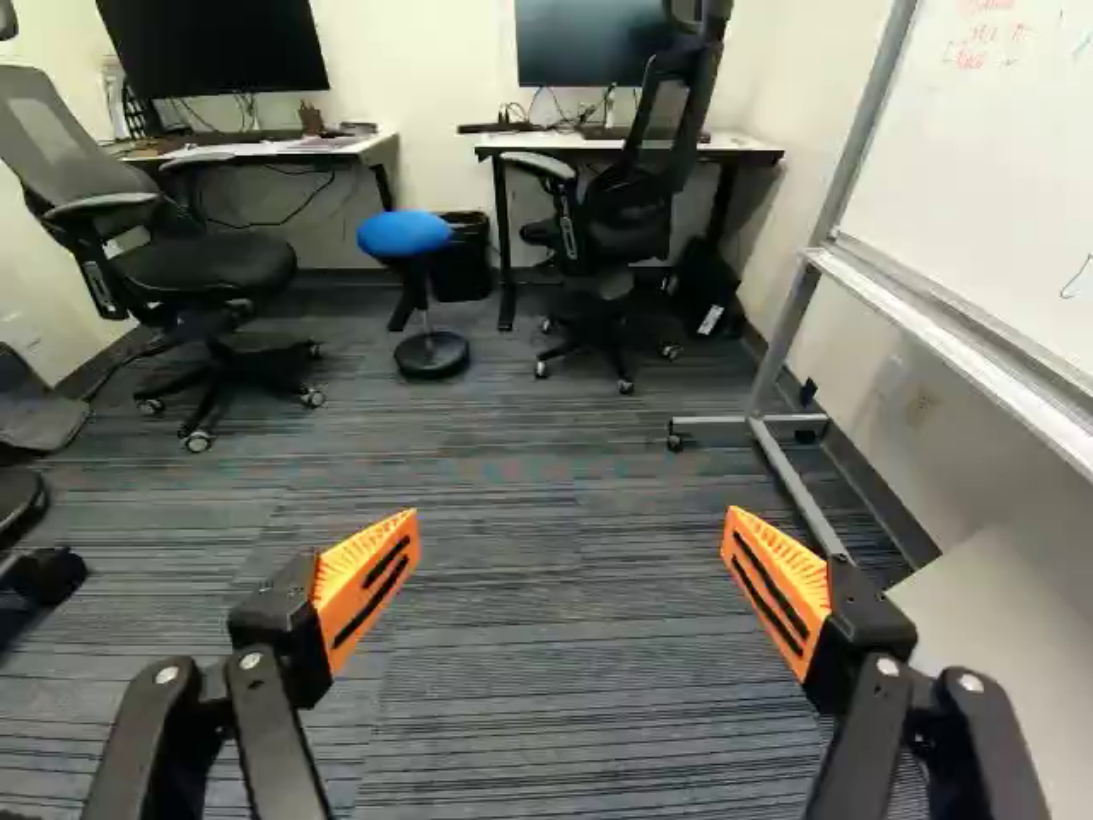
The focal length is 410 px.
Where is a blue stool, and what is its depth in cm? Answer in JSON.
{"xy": [400, 238], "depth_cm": 133.0}
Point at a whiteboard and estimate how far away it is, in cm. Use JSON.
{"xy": [969, 200], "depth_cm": 64.7}
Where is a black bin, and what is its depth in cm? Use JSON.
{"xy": [461, 274], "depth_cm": 221.3}
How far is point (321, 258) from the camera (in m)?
2.361
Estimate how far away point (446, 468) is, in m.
1.356
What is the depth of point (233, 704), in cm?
9.4
